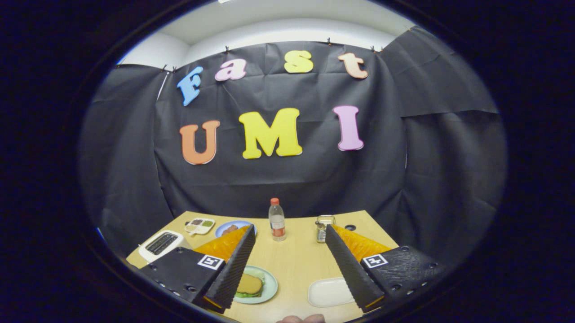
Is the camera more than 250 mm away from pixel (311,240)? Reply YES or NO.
YES

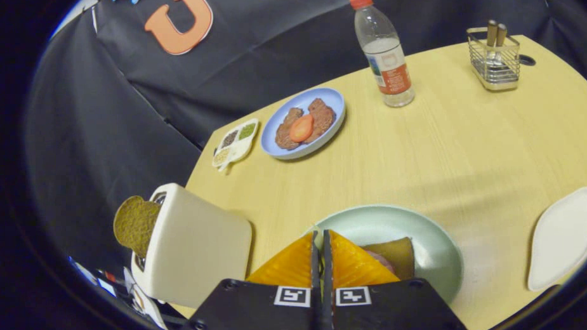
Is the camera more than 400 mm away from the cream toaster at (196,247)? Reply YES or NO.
NO

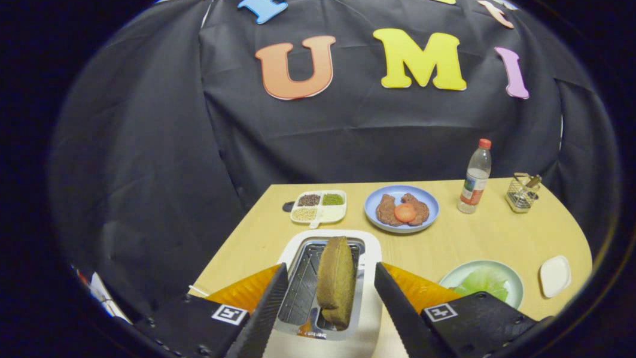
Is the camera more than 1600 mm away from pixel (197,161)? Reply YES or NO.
NO

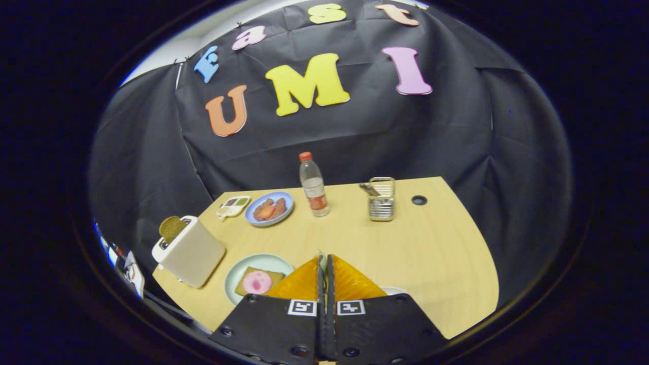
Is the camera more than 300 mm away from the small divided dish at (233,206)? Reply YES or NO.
YES

